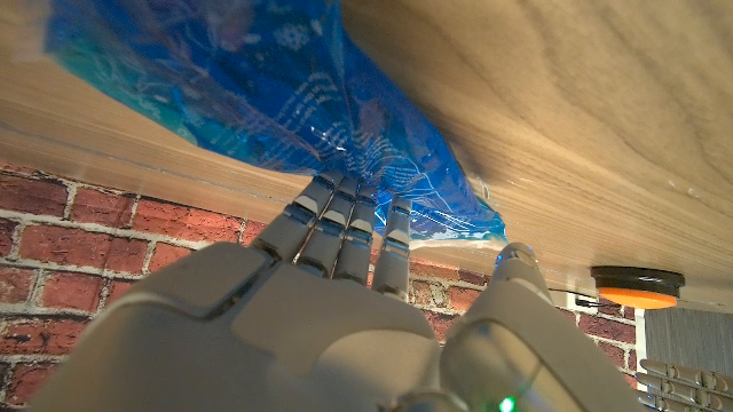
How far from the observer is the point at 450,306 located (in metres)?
0.713

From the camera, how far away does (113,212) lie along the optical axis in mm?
498

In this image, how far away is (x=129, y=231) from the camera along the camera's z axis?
501 millimetres

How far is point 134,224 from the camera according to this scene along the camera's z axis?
1.655 feet

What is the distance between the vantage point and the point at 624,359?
0.847 meters

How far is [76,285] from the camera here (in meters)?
0.462

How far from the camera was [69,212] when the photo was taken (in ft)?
1.563

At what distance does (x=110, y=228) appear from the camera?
0.494m
